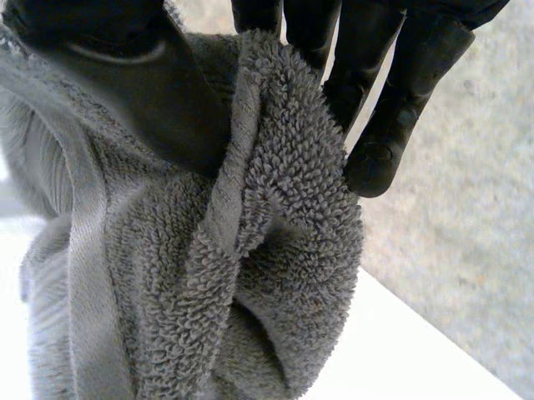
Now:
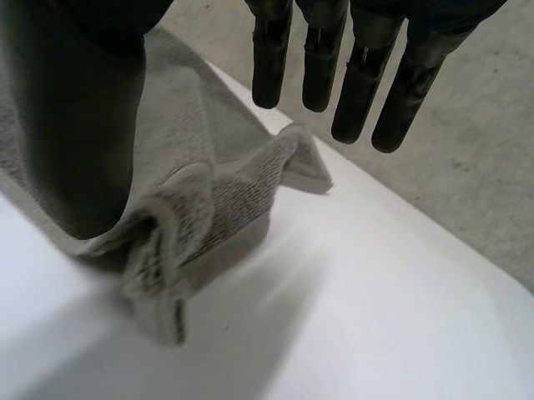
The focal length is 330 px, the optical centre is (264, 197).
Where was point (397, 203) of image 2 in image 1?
[403, 316]
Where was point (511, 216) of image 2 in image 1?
[521, 339]
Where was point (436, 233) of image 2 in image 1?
[442, 351]
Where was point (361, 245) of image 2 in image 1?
[356, 378]
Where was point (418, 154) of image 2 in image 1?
[424, 267]
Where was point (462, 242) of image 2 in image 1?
[472, 359]
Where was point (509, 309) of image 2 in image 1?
out of view
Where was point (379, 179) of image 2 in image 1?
[387, 286]
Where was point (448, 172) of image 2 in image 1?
[454, 287]
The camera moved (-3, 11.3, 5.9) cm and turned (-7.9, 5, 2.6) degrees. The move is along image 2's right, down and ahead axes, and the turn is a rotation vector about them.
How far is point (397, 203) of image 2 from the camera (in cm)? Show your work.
Match in image 1: (403, 316)
Lens distortion: small
Without the rotation = (403, 316) rotated by (7.9, -5, -2.6) degrees = (370, 259)
Shift in y = 259 - 203 = 56 px
Pixels from centre = 259 - 197 = 62 px
Depth = (focal length * move down - pixels from centre * move ahead) / shift = (330 * 11.3 - 62 * 5.9) / 56 = (3729 - 365.8) / 56 = 3363.2 / 56 = 60.1 cm
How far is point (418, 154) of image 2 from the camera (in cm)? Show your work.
Match in image 1: (424, 267)
Lens distortion: small
Without the rotation = (424, 267) rotated by (7.9, -5, -2.6) degrees = (389, 213)
Shift in y = 213 - 154 = 59 px
Pixels from centre = 213 - 197 = 16 px
Depth = (focal length * move down - pixels from centre * move ahead) / shift = (330 * 11.3 - 16 * 5.9) / 59 = (3729 - 94.4) / 59 = 3634.6 / 59 = 61.6 cm
